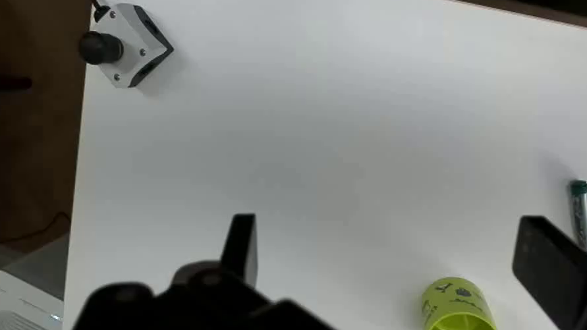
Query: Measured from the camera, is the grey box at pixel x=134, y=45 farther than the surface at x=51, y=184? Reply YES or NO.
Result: NO
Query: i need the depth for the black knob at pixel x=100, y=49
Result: 0.574 m
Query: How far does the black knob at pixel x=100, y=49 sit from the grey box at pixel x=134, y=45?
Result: 0.046 m
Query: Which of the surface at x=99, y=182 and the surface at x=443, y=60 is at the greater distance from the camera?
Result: The surface at x=99, y=182
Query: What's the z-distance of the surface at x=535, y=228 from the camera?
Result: 0.146 m
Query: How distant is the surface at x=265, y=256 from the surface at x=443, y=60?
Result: 0.356 m
